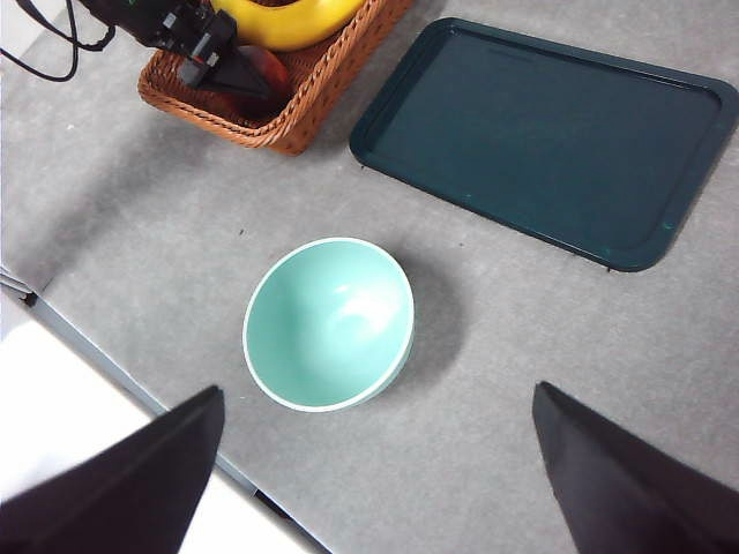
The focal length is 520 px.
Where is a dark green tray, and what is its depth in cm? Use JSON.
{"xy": [554, 139], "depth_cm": 40.1}
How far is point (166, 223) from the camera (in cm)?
49.2
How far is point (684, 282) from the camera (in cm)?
33.7
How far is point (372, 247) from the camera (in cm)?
35.1
